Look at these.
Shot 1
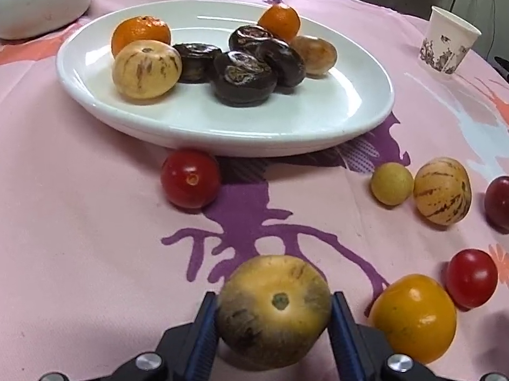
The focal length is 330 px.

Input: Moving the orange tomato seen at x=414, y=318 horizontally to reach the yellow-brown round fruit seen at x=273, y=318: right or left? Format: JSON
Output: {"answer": "left"}
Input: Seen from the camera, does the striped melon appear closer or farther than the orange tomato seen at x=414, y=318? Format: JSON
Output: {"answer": "farther"}
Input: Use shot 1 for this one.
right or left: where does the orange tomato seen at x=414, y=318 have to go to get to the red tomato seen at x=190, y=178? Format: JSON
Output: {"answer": "left"}
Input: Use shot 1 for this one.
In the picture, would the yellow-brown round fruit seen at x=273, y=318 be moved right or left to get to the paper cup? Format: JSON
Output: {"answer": "right"}
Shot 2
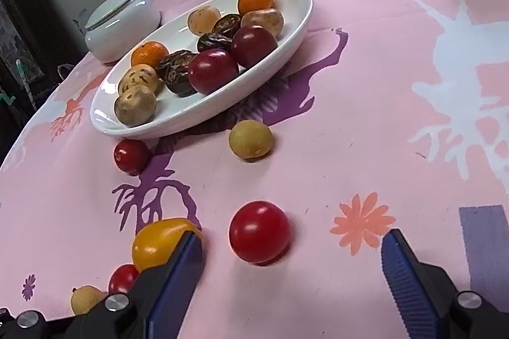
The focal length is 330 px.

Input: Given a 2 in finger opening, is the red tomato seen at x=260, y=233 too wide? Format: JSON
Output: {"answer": false}
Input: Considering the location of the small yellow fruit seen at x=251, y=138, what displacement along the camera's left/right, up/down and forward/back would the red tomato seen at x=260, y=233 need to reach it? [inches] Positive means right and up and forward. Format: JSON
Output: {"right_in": -0.4, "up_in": 1.9, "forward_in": 2.1}
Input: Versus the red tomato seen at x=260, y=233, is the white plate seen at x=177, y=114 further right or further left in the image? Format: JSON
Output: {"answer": "left"}
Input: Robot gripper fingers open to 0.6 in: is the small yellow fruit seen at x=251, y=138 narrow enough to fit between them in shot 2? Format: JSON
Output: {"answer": false}
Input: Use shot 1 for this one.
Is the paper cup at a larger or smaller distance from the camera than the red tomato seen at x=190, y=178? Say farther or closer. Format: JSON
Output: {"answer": "farther"}
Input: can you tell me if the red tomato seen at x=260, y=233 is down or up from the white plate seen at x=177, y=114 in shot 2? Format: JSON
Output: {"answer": "down"}
